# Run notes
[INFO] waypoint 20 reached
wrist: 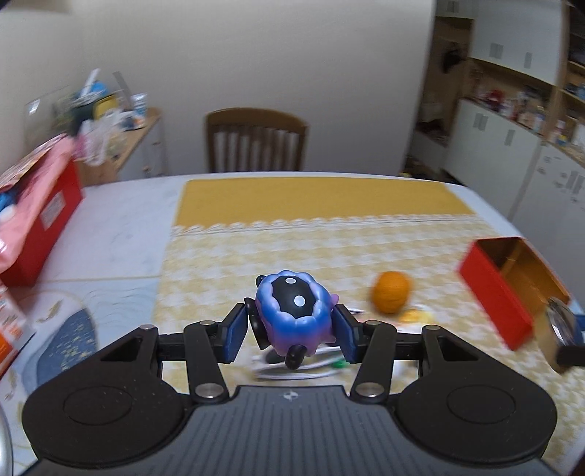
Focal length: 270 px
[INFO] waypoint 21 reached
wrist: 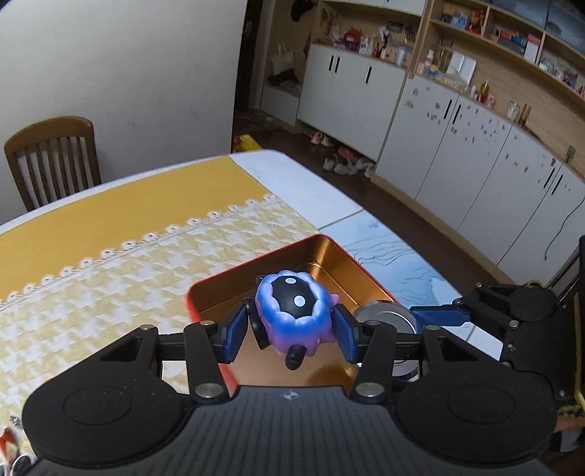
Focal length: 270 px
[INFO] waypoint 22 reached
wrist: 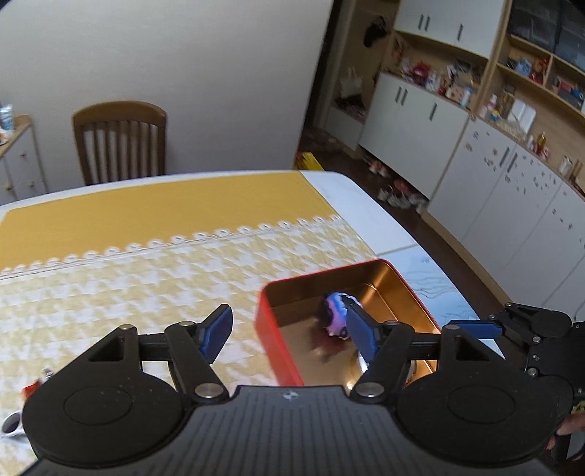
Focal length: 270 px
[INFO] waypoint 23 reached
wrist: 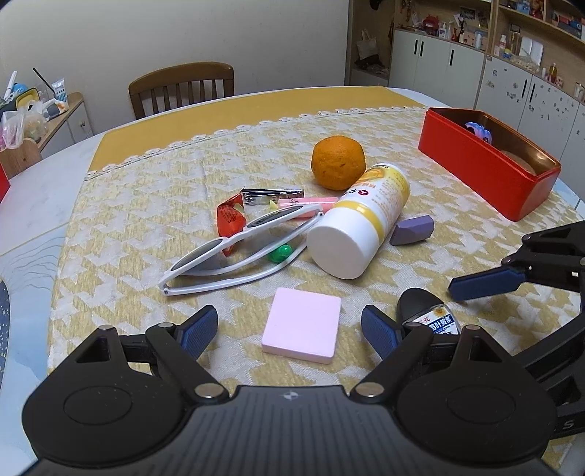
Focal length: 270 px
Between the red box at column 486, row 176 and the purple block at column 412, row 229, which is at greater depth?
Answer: the red box
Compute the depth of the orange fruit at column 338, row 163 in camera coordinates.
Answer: about 23.7 centimetres
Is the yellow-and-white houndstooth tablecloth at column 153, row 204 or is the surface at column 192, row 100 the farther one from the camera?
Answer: the surface at column 192, row 100
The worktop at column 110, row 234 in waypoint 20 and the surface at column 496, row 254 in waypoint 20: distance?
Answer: about 72.4 centimetres
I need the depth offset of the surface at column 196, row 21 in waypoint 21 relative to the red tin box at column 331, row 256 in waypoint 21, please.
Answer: about 45.8 centimetres
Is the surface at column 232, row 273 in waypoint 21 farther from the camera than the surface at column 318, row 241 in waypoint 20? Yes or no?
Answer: no
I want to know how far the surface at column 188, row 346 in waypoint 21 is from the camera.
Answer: about 8.3 centimetres
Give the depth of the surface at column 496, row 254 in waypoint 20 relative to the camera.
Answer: about 42.5 centimetres
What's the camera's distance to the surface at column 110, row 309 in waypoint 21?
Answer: about 26.9 centimetres
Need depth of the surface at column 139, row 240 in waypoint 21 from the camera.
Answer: about 35.4 centimetres
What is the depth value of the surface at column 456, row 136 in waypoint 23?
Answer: about 27.8 centimetres
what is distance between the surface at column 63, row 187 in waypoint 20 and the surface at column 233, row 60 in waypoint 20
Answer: about 88.3 centimetres
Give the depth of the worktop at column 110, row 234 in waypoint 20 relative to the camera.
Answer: about 41.1 centimetres
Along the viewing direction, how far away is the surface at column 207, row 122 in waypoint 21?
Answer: about 118.4 centimetres
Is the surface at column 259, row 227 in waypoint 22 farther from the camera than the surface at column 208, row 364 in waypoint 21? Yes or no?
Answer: yes
